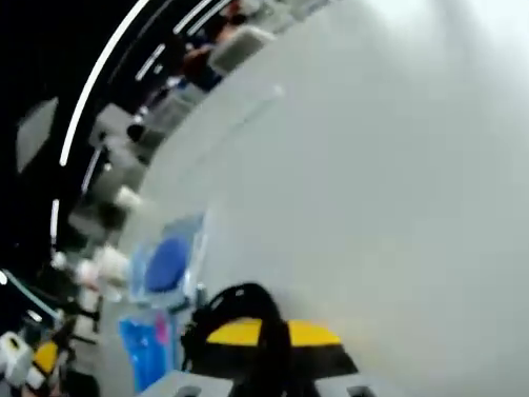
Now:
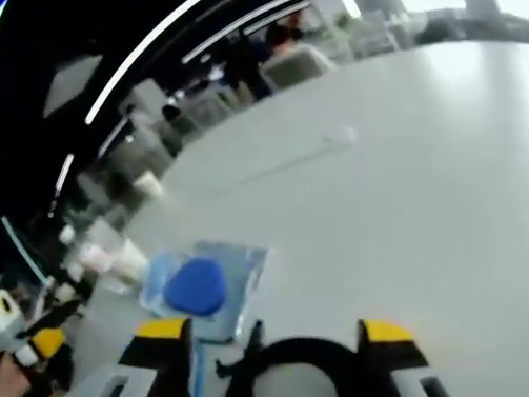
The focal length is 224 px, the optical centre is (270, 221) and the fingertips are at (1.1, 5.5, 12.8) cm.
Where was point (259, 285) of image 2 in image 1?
[203, 244]
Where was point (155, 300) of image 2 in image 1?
[140, 291]
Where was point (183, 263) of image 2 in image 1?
[156, 250]
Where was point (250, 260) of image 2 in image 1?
[199, 225]
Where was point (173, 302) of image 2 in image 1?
[151, 286]
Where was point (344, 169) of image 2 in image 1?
[274, 120]
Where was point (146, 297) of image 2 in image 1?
[133, 291]
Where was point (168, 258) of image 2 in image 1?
[145, 251]
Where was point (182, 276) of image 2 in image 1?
[156, 261]
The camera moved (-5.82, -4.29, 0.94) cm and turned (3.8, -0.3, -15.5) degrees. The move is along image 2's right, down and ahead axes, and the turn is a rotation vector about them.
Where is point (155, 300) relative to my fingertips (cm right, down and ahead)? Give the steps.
In image 1: (140, 291)
Lens distortion: too large to triangulate
Depth: about 27.7 cm
Right of the camera: about -16.6 cm
Down from the camera: about 11.4 cm
Offset = (right, down, depth) - fingertips = (-16.6, 11.4, 27.7) - (1.1, 5.5, 12.8) = (-17.7, 5.9, 14.9) cm
Between the fingers? no
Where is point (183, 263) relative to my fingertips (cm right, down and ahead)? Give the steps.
In image 1: (156, 250)
Lens distortion: too large to triangulate
Depth: about 29.8 cm
Right of the camera: about -12.4 cm
Down from the camera: about 6.1 cm
Offset = (right, down, depth) - fingertips = (-12.4, 6.1, 29.8) - (1.1, 5.5, 12.8) = (-13.5, 0.6, 17.0) cm
Between the fingers? no
